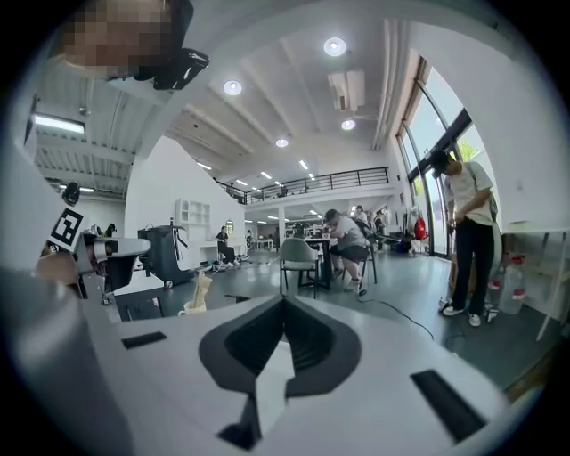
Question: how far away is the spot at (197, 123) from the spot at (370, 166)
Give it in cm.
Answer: Somewhere around 832 cm.

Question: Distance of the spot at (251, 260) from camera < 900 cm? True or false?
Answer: true

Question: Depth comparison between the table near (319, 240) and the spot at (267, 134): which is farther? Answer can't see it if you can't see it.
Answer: The spot at (267, 134) sits farther back.

